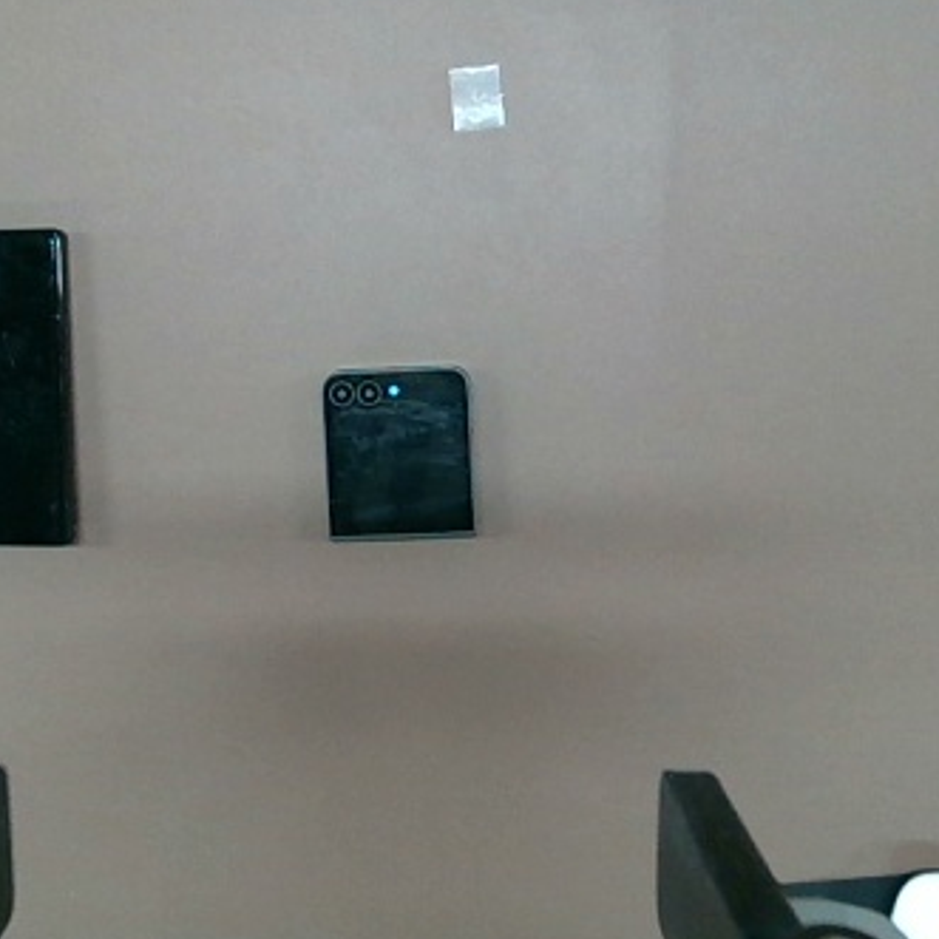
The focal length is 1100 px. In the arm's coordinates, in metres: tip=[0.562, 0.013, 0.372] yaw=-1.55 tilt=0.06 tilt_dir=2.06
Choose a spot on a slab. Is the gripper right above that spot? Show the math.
Slab: at (1, 387)
Spot straight below the gripper: (428, 417)
Offset right in the picture ≈ -0.214 m
Offset up in the picture ≈ 0.019 m
Picture right, in the arm's axes = (cos(yaw), sin(yaw)) = (cos(-1.55), sin(-1.55)) = (0.021, -1.000)
Picture up, in the arm's axes = (-sin(yaw), cos(yaw)) = (1.000, 0.021)
Move = offset right · picture right + offset up · picture up = -0.214 · (0.021, -1.000) + 0.019 · (1.000, 0.021) = (0.015, 0.214) m
Goal = tip + move = (0.562, 0.013) + (0.015, 0.214) = (0.577, 0.227) m
Distance to move = √(0.015² + 0.214²) = 0.215 m
Lined up (within 0.02 m)? 0.215 ≥ 0.02, so no
